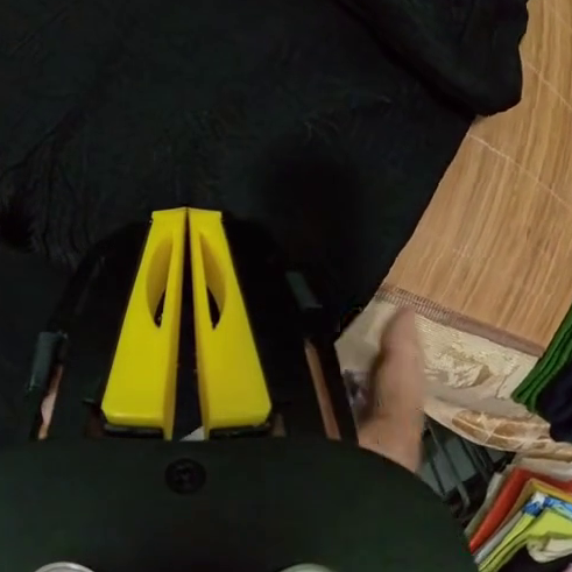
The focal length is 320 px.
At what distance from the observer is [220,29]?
144 mm

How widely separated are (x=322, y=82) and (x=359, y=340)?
174 millimetres

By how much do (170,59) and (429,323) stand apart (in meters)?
0.249

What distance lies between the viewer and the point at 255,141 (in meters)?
0.171

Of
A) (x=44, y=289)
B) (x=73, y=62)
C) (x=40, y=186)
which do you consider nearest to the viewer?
(x=73, y=62)

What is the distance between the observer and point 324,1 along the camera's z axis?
0.142m

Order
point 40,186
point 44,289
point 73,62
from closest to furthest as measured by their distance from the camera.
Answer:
point 73,62 → point 40,186 → point 44,289

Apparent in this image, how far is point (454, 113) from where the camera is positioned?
0.576 feet

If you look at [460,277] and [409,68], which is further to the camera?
[460,277]

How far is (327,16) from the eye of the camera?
14.7 cm

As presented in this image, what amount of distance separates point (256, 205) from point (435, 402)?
36.7 cm

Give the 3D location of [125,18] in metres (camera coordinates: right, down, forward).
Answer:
(-0.086, -0.158, 0.131)

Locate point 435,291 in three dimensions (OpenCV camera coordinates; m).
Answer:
(0.108, 0.007, 0.230)

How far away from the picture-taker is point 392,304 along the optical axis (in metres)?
0.229

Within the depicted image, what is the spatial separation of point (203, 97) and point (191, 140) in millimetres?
26

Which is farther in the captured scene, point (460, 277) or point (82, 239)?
point (460, 277)

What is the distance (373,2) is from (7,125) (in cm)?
25.2

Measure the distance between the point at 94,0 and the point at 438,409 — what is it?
0.542m

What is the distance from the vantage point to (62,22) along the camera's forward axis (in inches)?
4.83

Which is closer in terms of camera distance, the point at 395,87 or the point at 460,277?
the point at 395,87

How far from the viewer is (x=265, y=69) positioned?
156 millimetres

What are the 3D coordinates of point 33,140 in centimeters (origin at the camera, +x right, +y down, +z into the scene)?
(-16.1, -9.2, 15.1)

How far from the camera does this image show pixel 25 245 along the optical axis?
181 mm
